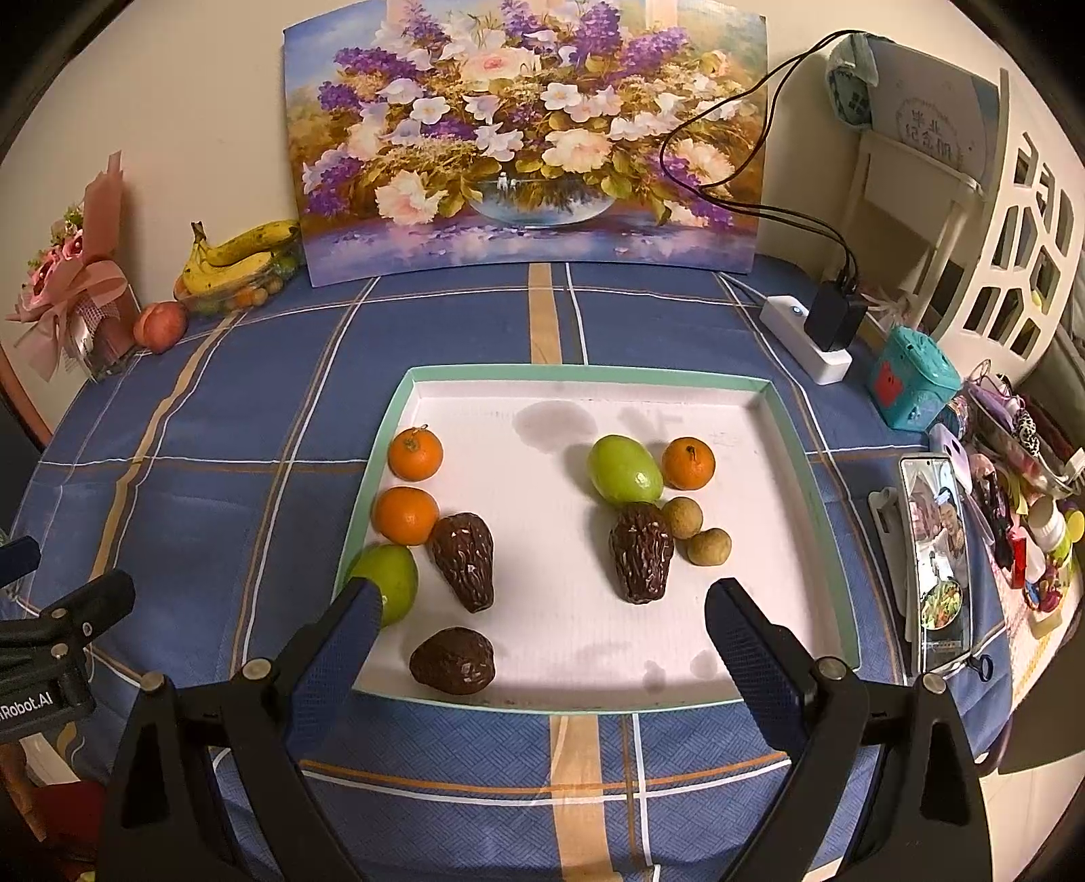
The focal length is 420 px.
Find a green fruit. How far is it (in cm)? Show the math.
Position in the image: (623, 469)
Opposite edges: (589, 471), (657, 466)
Span in the image = sqrt((657 - 589)^2 + (471 - 466)^2) = 68 px
Real span ≈ 4.1 cm
Distance from the camera = focal length * real span / span in the image = 420 * 4.1 / 68 = 25.3 cm
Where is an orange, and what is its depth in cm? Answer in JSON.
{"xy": [405, 513], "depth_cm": 22.5}
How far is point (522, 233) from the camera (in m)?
0.437
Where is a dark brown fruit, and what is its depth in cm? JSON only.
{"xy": [454, 663], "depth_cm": 17.8}
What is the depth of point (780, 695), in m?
0.064
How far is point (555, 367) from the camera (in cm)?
30.2
